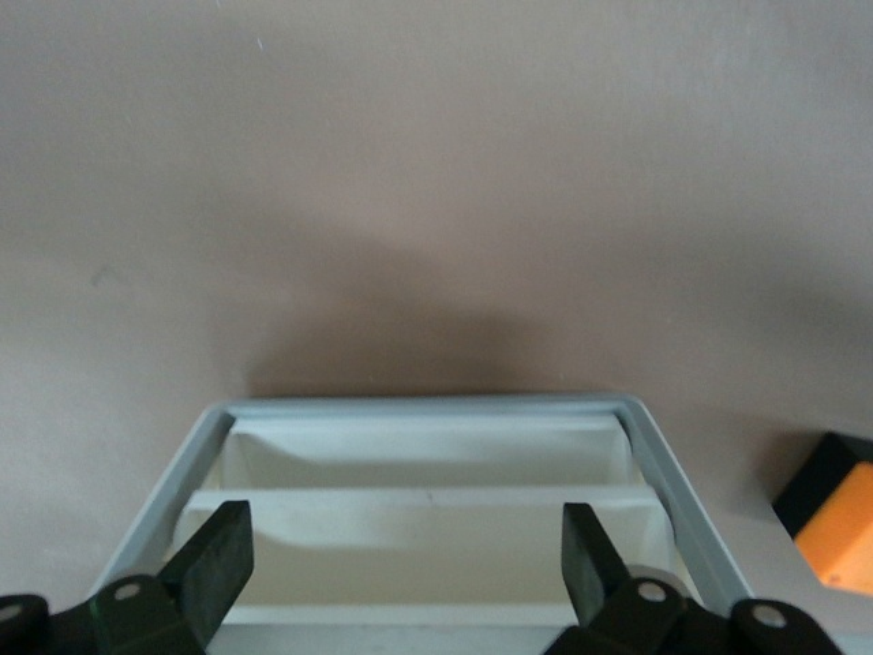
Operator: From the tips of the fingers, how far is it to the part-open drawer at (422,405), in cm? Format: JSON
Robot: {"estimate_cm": 18.1}
